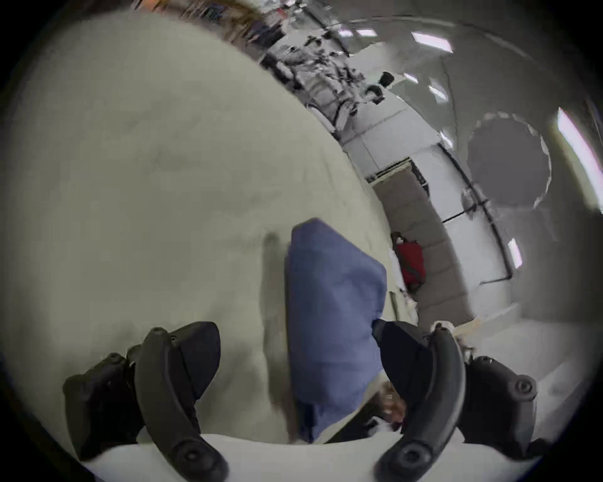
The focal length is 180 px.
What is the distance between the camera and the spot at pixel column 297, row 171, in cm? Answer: 30.5cm
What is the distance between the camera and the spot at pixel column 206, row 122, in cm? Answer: 16.7cm
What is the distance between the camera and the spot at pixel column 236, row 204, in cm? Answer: 16.0cm
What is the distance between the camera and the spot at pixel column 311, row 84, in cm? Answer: 308.8cm
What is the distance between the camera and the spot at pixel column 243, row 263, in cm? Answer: 14.1cm
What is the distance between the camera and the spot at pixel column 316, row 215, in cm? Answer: 29.1cm
